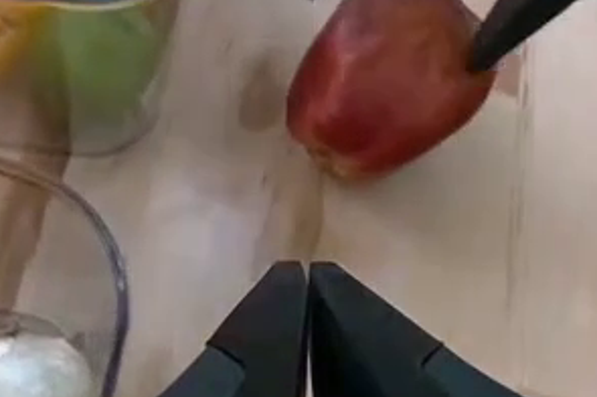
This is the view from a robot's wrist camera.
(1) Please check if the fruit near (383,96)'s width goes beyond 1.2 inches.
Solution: Yes.
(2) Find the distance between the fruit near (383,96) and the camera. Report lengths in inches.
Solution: Approximately 8.7 inches.
